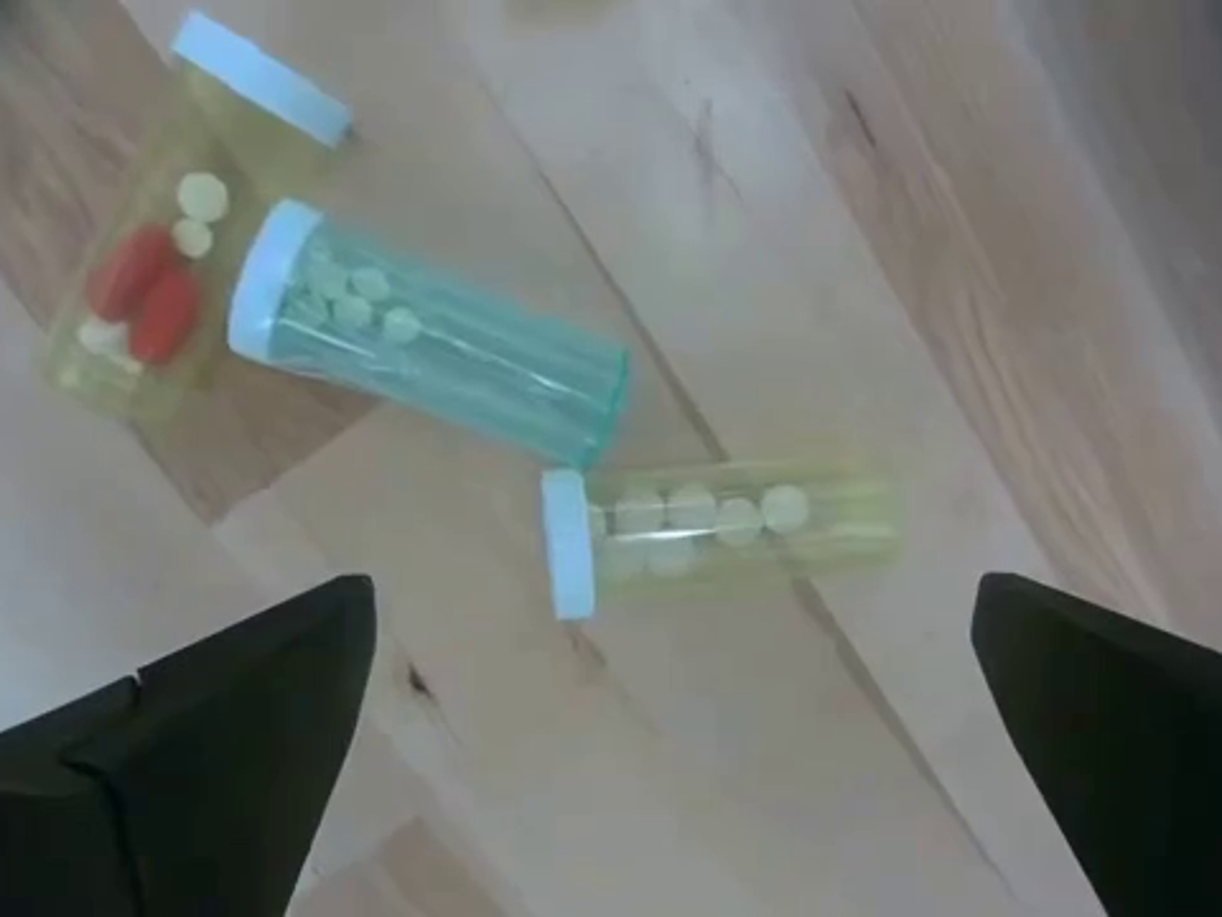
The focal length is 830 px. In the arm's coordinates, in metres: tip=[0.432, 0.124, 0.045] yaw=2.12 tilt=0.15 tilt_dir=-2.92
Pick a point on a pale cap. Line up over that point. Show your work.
Pale cap: at (571, 546)
Going straight down, the gripper lands at: (638, 497)
Offset right in the image: about -0.014 m
Offset up in the image: about -0.001 m
Image right, in the arm's axes = (cos(yaw), sin(yaw)) = (cos(2.12), sin(2.12)) = (-0.522, 0.853)
Image up, in the arm's axes = (-sin(yaw), cos(yaw)) = (-0.853, -0.522)
Move = offset right * image right + offset up * image up = -0.014 * (-0.522, 0.853) + (-0.001) * (-0.853, -0.522) = (0.008, -0.011) m
Goal = tip + move = (0.432, 0.124) + (0.008, -0.011) = (0.440, 0.113) m
Length of the move = sqrt(0.008^2 + (-0.011)^2) = 0.014 m
Lined up to begin with (within 0.02 m)? 0.014 < 0.02, so yes
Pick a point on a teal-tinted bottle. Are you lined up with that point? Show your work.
Teal-tinted bottle: at (423, 334)
Going straight down, the gripper lands at: (638, 497)
Offset right in the image: about -0.038 m
Offset up in the image: about 0.032 m
Image right, in the arm's axes = (cos(yaw), sin(yaw)) = (cos(2.12), sin(2.12)) = (-0.522, 0.853)
Image up, in the arm's axes = (-sin(yaw), cos(yaw)) = (-0.853, -0.522)
Move = offset right * image right + offset up * image up = -0.038 * (-0.522, 0.853) + 0.032 * (-0.853, -0.522) = (-0.007, -0.049) m
Goal = tip + move = (0.432, 0.124) + (-0.007, -0.049) = (0.425, 0.075) m
Length of the move = sqrt((-0.007)^2 + (-0.049)^2) = 0.049 m
Lined up (within 0.02 m)? 0.049 >= 0.02, so no
